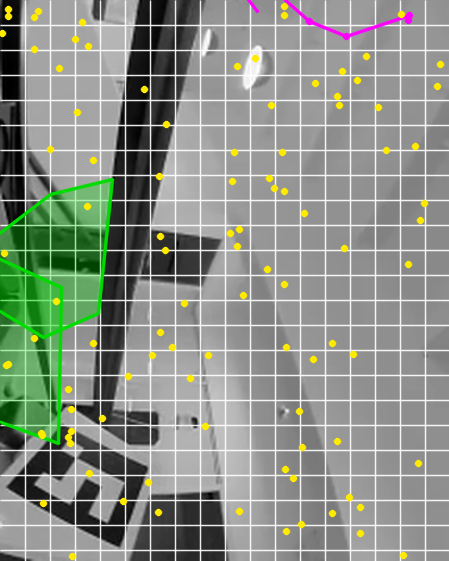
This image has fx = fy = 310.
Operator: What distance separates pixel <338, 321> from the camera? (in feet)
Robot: 10.1 ft
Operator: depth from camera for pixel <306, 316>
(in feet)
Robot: 9.8 ft
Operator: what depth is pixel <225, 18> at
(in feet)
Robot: 21.4 ft
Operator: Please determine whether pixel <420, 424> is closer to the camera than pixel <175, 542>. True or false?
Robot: True
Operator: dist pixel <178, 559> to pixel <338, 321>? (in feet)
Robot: 12.0 ft
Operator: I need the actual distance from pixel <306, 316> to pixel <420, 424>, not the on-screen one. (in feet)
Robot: 4.7 ft
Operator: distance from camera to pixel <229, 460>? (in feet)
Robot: 13.3 ft
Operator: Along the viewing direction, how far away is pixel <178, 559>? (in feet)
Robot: 10.7 ft
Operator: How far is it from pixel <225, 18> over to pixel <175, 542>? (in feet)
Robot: 34.1 ft
